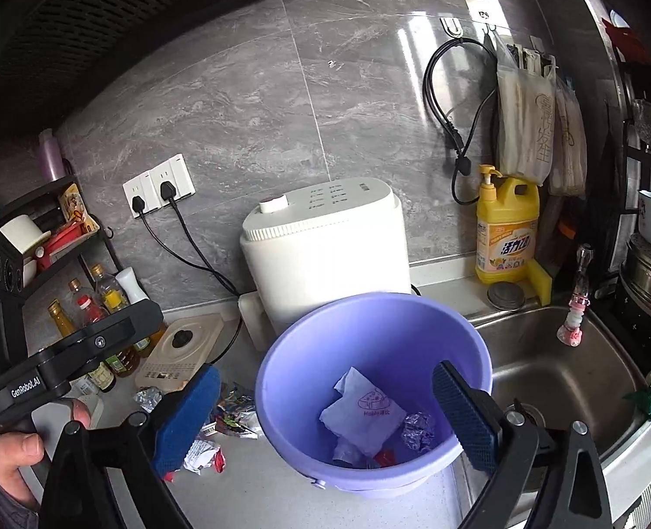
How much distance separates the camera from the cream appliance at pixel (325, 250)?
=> 27.1 cm
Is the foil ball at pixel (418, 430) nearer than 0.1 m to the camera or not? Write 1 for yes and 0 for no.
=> 0
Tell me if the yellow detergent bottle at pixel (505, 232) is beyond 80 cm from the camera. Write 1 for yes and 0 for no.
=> 0
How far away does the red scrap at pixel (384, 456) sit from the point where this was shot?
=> 24.9 cm
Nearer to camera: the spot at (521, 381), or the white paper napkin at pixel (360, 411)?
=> the white paper napkin at pixel (360, 411)
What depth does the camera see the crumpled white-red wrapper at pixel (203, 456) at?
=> 24.9 cm
